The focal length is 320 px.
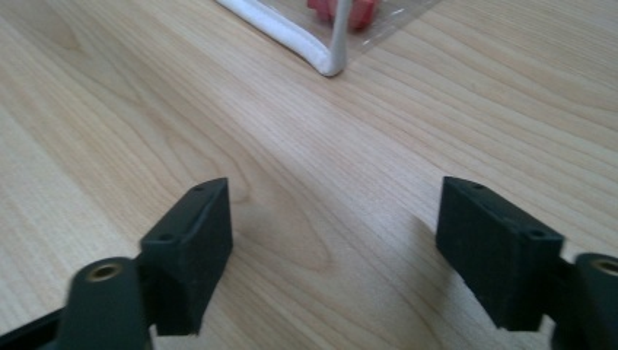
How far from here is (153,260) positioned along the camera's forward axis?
0.060 metres

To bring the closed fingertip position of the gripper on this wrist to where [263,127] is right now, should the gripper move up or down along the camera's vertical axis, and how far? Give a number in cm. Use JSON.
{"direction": "up", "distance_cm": 2.6}

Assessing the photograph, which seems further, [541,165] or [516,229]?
[541,165]

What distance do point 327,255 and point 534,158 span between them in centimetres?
9.0

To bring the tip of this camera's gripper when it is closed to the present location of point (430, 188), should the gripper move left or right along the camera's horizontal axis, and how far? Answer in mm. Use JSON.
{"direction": "right", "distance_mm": 35}

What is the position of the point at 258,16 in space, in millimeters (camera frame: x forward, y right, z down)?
(157, -25, -79)

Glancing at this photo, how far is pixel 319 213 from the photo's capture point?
11.0cm

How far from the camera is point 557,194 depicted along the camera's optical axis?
11.4 centimetres

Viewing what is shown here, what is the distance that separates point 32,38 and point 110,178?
10.0 cm

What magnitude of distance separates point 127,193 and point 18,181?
0.042 meters

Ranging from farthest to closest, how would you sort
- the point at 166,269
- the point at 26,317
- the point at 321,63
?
the point at 321,63 > the point at 26,317 > the point at 166,269

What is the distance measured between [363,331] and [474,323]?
0.033 m

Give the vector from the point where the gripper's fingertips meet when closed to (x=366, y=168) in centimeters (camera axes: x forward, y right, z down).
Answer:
(0.7, 1.3, -0.9)

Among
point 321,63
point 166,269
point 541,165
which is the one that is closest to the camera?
point 166,269

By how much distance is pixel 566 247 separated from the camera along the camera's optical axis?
0.343 feet

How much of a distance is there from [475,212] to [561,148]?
0.082m

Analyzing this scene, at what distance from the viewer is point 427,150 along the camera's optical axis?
123 mm

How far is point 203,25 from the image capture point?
0.525 feet

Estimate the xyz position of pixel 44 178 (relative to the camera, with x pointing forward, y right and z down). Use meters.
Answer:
(0.116, -0.097, 0.001)

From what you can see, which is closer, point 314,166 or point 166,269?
point 166,269

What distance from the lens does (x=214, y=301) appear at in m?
0.095

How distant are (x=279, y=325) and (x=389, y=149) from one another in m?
0.074

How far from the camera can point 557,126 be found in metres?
0.129

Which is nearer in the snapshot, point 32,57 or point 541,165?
point 541,165

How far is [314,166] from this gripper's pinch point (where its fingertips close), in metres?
0.013

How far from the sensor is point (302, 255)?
0.102 metres

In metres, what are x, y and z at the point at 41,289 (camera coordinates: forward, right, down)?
(0.097, -0.082, 0.035)
